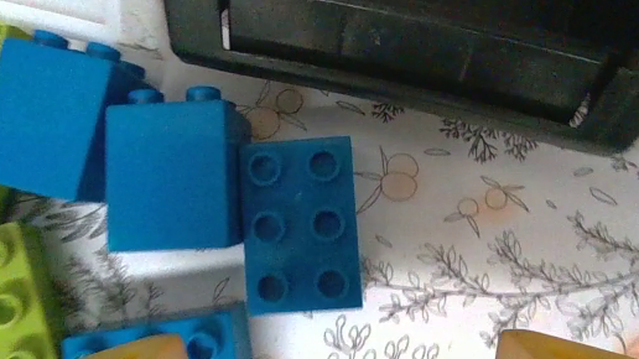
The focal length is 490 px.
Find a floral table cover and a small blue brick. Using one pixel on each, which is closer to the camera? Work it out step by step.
Floral table cover: at (494, 229), depth ≈ 15.0 cm
Small blue brick: at (40, 135), depth ≈ 12.5 cm
Depths: 12.5 < 15.0
Closer: small blue brick
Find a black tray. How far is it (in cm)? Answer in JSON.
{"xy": [513, 3], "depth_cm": 15.3}
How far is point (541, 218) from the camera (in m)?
0.150
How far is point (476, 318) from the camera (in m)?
0.148
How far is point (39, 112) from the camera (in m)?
0.126
